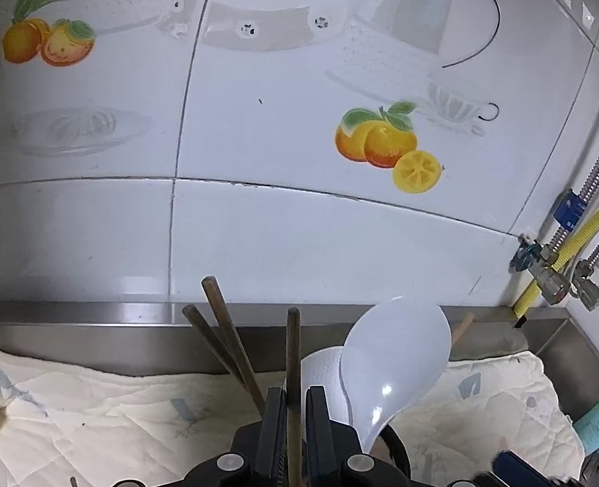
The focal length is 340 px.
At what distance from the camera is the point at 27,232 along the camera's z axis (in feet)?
0.623

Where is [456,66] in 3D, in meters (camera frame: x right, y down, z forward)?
(0.112, -0.135, 0.204)

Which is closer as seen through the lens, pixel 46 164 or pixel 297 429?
pixel 297 429

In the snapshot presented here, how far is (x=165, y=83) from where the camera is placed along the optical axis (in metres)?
0.172

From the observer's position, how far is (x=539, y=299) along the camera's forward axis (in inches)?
17.23

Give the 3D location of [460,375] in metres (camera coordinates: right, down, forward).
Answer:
(0.211, 0.162, 0.380)

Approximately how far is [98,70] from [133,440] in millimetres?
297

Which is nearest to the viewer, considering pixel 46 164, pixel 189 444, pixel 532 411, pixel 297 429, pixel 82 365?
pixel 297 429

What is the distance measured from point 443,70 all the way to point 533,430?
481mm

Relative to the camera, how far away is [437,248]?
0.309 meters

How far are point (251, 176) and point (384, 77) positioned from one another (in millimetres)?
111

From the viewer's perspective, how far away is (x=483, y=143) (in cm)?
24.8

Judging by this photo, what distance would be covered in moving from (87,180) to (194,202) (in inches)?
3.01

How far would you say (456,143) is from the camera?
0.244 metres

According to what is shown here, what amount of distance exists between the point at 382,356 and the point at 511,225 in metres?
0.231

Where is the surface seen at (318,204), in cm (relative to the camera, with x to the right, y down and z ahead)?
(1.4, -2.9, 25.0)

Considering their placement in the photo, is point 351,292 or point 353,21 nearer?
point 353,21

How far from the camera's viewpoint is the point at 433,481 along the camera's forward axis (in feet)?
0.912

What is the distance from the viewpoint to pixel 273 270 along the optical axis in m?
0.275

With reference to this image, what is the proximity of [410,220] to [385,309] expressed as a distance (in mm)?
105

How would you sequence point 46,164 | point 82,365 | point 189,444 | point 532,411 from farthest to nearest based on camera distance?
point 532,411
point 189,444
point 82,365
point 46,164

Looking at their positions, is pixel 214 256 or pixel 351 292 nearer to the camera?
pixel 214 256

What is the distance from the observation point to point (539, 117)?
0.242m
